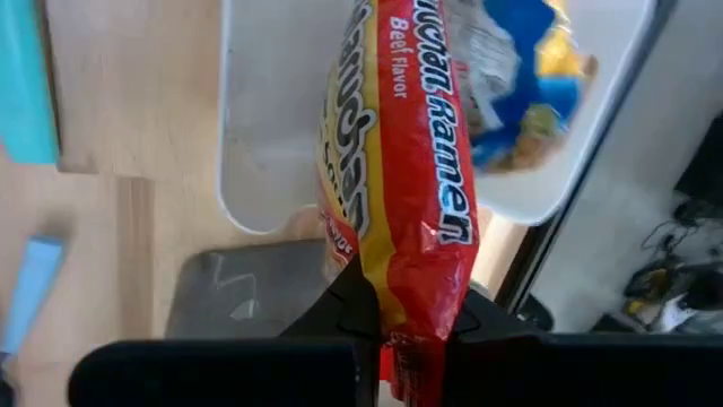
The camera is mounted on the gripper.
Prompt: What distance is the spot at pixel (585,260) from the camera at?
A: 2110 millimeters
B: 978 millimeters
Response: A

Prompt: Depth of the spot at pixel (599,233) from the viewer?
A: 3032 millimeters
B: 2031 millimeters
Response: B

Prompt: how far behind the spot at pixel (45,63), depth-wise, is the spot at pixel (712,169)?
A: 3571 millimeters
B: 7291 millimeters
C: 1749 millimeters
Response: C

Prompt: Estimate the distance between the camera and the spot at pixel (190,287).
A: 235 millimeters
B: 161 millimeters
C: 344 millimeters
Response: A

